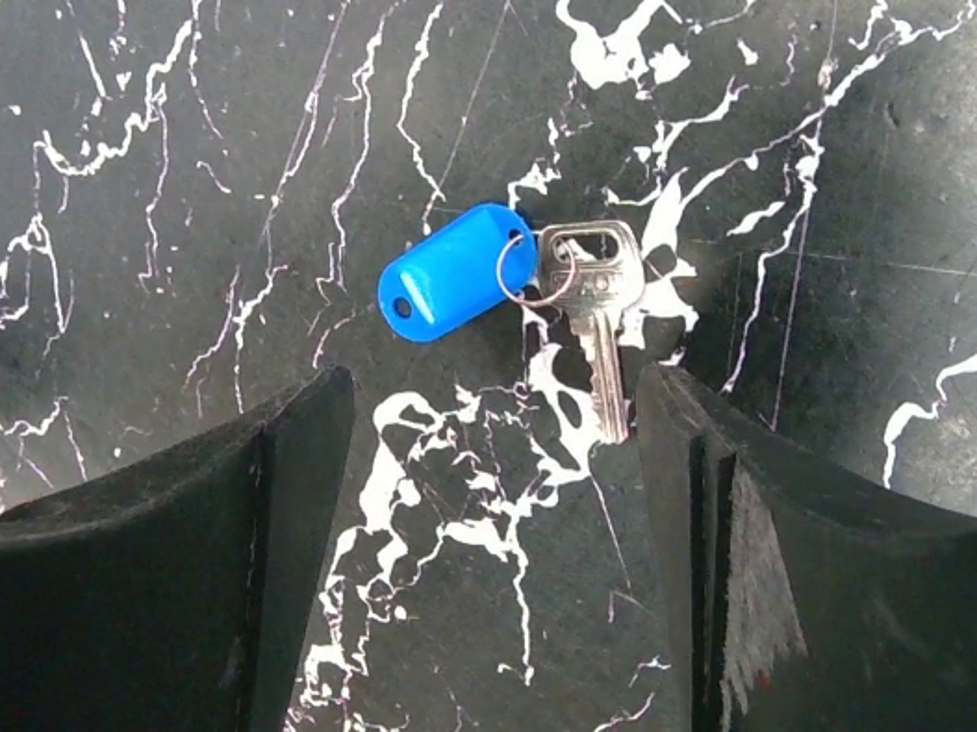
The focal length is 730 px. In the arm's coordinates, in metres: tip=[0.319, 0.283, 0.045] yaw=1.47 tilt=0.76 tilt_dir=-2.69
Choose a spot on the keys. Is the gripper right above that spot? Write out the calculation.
Keys: at (449, 271)
Where the gripper would land: (549, 338)
Offset right in the image: about -0.024 m
Offset up in the image: about 0.015 m
Image right, in the arm's axes = (cos(yaw), sin(yaw)) = (cos(1.47), sin(1.47)) = (0.101, 0.995)
Image up, in the arm's axes = (-sin(yaw), cos(yaw)) = (-0.995, 0.101)
Move = offset right * image right + offset up * image up = -0.024 * (0.101, 0.995) + 0.015 * (-0.995, 0.101) = (-0.017, -0.022) m
Target = tip + move = (0.319, 0.283) + (-0.017, -0.022) = (0.302, 0.261) m
Length of the move = sqrt((-0.017)^2 + (-0.022)^2) = 0.028 m
Lined up (within 0.02 m)? 0.028 >= 0.02, so no
